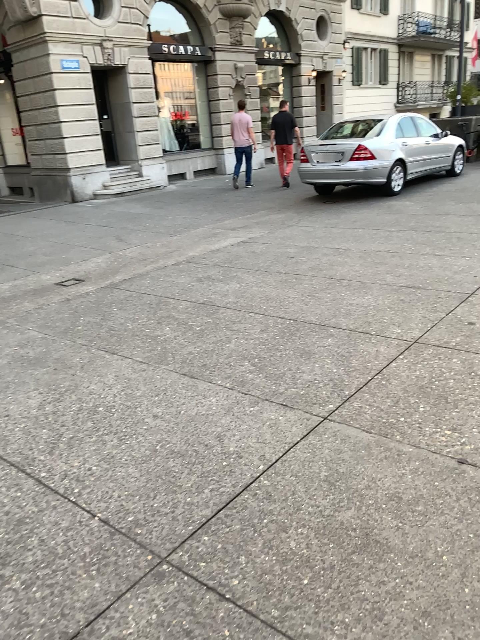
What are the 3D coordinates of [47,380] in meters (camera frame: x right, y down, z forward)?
(-1.25, 0.40, 3.45)

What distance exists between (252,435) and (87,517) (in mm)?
855

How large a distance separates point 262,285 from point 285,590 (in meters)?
3.46

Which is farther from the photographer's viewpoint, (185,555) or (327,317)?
(327,317)

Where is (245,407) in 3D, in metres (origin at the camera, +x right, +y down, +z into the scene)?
(0.02, 0.48, 2.89)

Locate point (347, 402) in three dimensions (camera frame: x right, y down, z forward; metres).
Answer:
(0.56, 0.45, 2.82)

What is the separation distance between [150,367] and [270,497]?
1.54 meters

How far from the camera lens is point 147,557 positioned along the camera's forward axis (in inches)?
76.3

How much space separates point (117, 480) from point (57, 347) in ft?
6.04

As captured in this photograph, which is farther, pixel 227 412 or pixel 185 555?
pixel 227 412

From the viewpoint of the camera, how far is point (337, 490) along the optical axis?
2.19 metres

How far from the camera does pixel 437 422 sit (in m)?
2.58

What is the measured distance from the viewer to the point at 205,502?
86.3 inches

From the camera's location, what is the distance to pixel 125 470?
2.45m

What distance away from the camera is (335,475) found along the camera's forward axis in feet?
7.48

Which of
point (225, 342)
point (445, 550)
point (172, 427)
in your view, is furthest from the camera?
point (225, 342)

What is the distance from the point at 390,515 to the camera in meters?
2.03

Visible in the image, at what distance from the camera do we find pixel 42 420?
2.97 m

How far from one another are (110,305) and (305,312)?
5.88ft

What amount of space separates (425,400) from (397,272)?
7.81 ft

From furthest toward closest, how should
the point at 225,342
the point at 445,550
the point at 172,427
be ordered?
the point at 225,342 → the point at 172,427 → the point at 445,550

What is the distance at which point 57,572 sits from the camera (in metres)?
1.91
